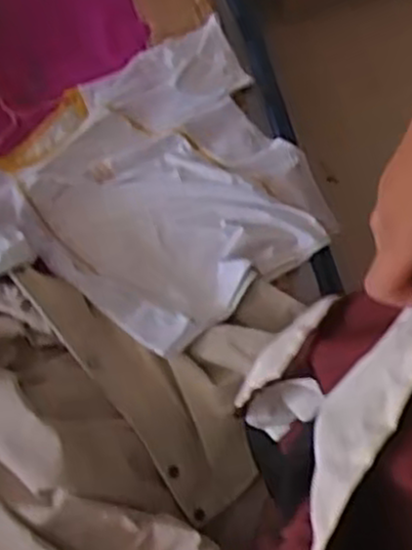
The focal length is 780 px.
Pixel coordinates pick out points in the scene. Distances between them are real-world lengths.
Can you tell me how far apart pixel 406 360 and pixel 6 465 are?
571 millimetres

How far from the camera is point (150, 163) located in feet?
3.847

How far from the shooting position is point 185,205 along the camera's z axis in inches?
45.00

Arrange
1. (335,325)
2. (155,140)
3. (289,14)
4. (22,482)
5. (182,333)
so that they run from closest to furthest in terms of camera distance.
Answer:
(335,325), (22,482), (182,333), (155,140), (289,14)

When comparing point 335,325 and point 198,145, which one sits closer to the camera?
point 335,325

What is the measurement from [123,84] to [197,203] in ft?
0.758

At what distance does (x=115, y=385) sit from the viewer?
962 mm

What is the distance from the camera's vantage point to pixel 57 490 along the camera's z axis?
2.766 feet

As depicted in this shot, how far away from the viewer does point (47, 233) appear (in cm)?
110.4

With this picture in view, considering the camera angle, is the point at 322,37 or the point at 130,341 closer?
the point at 130,341

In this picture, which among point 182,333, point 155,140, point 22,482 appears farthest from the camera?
point 155,140

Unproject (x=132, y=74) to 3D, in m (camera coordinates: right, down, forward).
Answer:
(-0.109, -0.300, 1.233)

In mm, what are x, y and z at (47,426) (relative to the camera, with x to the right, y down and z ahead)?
(-175, 168, 873)

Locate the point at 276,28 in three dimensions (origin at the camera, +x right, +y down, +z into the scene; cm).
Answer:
(18.6, -63.2, 207.5)

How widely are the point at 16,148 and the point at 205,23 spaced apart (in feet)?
1.161

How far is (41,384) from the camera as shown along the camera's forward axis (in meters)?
0.968

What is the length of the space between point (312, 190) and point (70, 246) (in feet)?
1.177

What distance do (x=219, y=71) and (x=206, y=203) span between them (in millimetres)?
273

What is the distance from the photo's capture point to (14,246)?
107.3 centimetres

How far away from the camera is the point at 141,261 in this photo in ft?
3.581

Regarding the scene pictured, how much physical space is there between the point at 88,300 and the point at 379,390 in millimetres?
647

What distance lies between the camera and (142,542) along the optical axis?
0.849 meters

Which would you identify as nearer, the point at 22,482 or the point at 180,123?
the point at 22,482
